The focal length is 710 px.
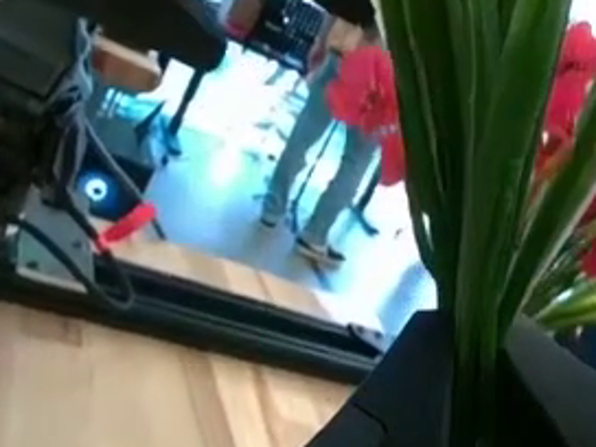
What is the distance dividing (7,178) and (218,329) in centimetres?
17.7

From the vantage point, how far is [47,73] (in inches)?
17.61

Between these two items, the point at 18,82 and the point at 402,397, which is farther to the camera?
the point at 18,82

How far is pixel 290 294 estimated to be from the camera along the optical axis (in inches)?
28.17

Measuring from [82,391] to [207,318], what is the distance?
12.7 cm

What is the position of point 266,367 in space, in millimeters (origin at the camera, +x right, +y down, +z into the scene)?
(-22, 113, 570)

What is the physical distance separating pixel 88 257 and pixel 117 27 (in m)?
0.348

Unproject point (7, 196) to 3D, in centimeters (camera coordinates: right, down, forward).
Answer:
(-17.9, -1.7, 48.1)

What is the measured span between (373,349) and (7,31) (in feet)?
1.245

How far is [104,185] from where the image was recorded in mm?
529

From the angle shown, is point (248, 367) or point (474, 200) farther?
point (248, 367)

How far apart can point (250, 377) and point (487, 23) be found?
478mm

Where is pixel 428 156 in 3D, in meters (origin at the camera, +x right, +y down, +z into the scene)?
(0.018, -0.009, 0.097)

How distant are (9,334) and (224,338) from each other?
0.491 ft

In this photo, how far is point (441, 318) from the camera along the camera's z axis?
9.8 centimetres

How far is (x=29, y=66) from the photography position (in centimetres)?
44.6

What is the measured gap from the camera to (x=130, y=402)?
458mm

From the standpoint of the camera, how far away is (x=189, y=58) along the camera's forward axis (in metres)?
0.193

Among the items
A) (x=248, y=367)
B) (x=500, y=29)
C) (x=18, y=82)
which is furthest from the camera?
(x=248, y=367)

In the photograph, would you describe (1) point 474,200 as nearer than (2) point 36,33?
Yes

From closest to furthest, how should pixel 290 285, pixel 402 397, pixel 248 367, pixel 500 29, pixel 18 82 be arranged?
pixel 402 397
pixel 500 29
pixel 18 82
pixel 248 367
pixel 290 285

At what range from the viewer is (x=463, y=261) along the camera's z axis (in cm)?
9.5

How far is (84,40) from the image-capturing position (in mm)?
461
